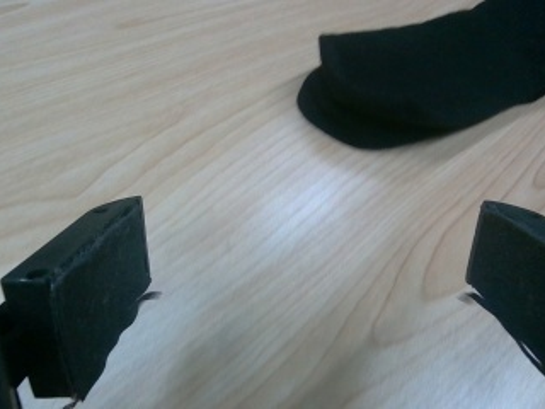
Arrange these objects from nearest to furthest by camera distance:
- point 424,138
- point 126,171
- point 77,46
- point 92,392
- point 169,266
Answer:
point 92,392
point 169,266
point 126,171
point 424,138
point 77,46

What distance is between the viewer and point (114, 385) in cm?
11.3

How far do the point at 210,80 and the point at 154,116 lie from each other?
0.039m

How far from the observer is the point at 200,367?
0.386 ft

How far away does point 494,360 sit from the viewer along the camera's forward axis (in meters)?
0.126

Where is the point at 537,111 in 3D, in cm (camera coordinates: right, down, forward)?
(15.2, -5.3, 20.9)

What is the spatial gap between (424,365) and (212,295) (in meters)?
0.076

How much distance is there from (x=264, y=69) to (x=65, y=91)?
0.106 m

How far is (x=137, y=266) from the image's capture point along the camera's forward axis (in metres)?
0.089

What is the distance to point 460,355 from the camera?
0.413ft

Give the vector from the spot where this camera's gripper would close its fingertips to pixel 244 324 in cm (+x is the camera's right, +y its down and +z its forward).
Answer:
(-2.0, 3.4, 1.3)

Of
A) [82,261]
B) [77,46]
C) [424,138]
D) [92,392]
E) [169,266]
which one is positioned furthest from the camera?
[77,46]

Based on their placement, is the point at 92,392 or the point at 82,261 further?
the point at 92,392

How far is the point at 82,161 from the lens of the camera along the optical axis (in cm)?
16.3

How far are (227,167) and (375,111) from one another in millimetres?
79

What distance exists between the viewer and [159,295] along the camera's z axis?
0.129m

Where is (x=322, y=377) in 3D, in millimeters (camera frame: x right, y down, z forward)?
(16, 56, 119)

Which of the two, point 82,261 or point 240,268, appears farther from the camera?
point 240,268

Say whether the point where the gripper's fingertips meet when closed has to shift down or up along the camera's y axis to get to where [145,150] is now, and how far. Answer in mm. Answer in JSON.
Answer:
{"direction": "up", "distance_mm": 32}

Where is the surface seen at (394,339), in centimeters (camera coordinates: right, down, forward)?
(4.2, 4.7, 12.7)

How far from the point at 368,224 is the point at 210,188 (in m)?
0.069

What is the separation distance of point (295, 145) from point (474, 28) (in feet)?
0.496

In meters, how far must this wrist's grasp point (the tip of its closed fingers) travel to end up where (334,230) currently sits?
0.041

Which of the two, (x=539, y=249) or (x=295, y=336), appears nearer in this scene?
(x=539, y=249)

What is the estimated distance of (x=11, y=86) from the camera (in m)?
0.187

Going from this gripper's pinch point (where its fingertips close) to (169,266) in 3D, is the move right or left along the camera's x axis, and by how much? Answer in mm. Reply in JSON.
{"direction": "left", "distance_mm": 48}

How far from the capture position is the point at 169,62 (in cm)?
20.9
